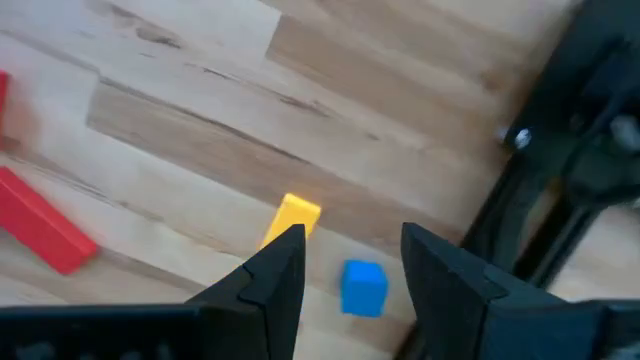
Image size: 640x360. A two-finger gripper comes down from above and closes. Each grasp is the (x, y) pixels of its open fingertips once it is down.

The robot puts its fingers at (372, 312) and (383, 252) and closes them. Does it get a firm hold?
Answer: Yes

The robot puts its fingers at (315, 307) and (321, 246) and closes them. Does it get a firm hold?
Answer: No

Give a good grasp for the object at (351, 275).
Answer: [[327, 277], [392, 285]]

